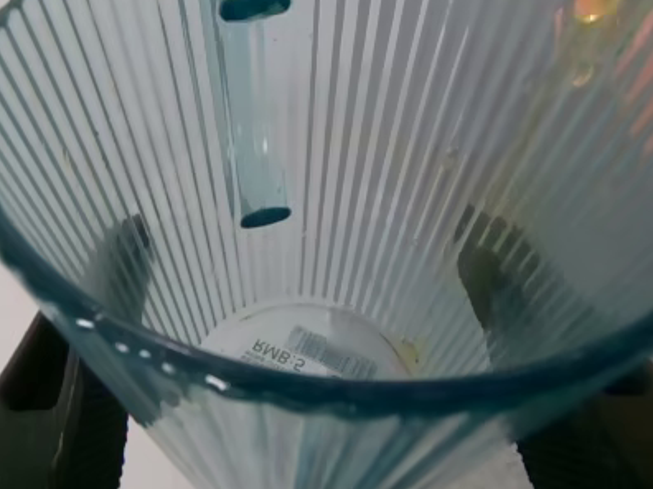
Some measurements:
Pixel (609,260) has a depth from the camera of 79 mm.
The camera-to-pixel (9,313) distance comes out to 349 mm.
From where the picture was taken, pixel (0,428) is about 64 mm away.
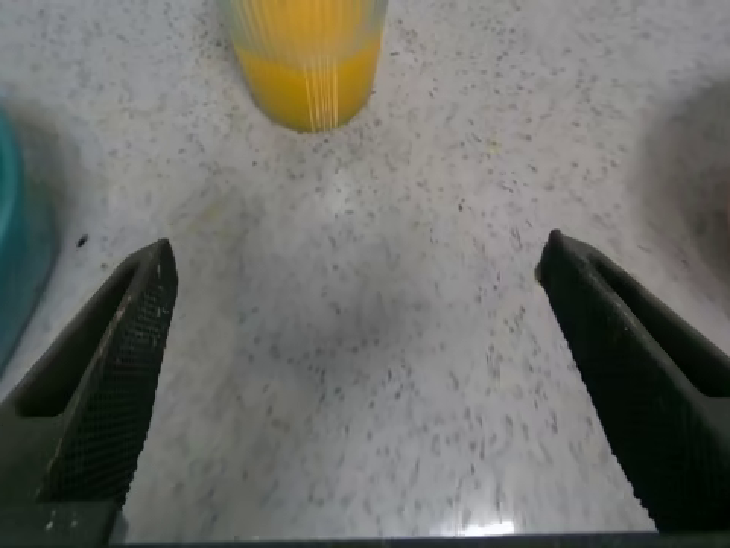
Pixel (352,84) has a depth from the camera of 242 mm.
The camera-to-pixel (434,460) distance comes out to 231 mm.
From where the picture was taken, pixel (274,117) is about 266 mm away.
